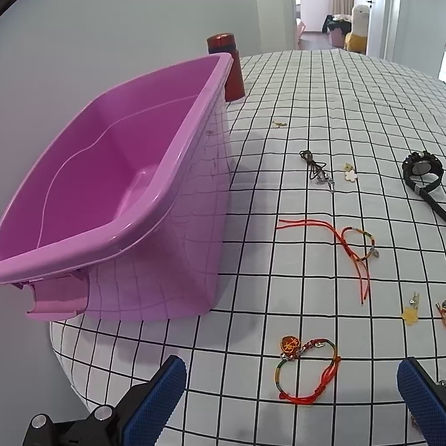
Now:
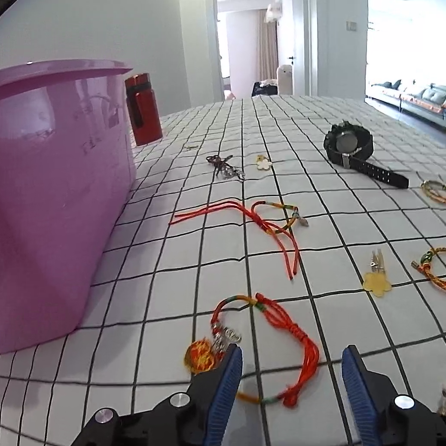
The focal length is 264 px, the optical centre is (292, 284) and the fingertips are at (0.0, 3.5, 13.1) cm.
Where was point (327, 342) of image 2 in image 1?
[373, 348]
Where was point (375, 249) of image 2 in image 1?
[416, 290]
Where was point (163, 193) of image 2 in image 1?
[263, 186]
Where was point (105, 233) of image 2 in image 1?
[221, 228]
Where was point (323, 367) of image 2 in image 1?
[369, 361]
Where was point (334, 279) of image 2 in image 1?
[386, 307]
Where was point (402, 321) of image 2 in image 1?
[417, 343]
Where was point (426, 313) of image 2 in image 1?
[431, 341]
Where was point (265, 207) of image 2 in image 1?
[350, 231]
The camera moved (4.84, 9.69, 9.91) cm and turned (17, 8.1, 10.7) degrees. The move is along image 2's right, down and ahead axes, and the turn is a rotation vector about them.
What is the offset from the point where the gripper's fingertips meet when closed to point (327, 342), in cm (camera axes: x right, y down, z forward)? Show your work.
In image 1: (373, 348)
Lens distortion: small
Corrected for the turn = (373, 348) rotated by (-17, -8.1, -10.7) degrees = (359, 420)
Parallax in y = 420 - 342 = 78 px
Pixels from centre = 420 - 284 = 136 px
Depth = (focal length * move down - pixels from centre * move ahead) / parallax = (264 * 9.69 - 136 * 9.91) / 78 = (2558.16 - 1347.76) / 78 = 1210.4 / 78 = 15.5 cm
Right of the camera = (x - centre x) * depth / focal length = (327 - 292) * 15.5 / 264 = 2.1 cm
Down from the camera = (y - centre y) * depth / focal length = (342 - 284) * 15.5 / 264 = 3.4 cm
Offset = (right, down, depth) - fingertips = (2.1, 3.4, 15.5) - (0.0, 3.5, 13.1) = (2.1, -0.1, 2.4) cm
Would the fingertips close on that exact spot? no
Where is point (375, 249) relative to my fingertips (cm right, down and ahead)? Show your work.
In image 1: (416, 290)
Lens distortion: large, but it has little effect on this depth
Corrected for the turn = (416, 290) rotated by (-17, -8.1, -10.7) degrees = (383, 348)
Parallax in y = 348 - 249 = 99 px
Pixels from centre = 348 - 284 = 64 px
Depth = (focal length * move down - pixels from centre * move ahead) / parallax = (264 * 9.69 - 64 * 9.91) / 99 = (2558.16 - 634.24) / 99 = 1923.92 / 99 = 19.4 cm
Right of the camera ~ 6.4 cm
Down from the camera ~ -2.7 cm
Offset = (right, down, depth) - fingertips = (6.4, -2.7, 19.4) - (0.0, 3.5, 13.1) = (6.4, -6.2, 6.3) cm
Would the fingertips close on that exact spot? no
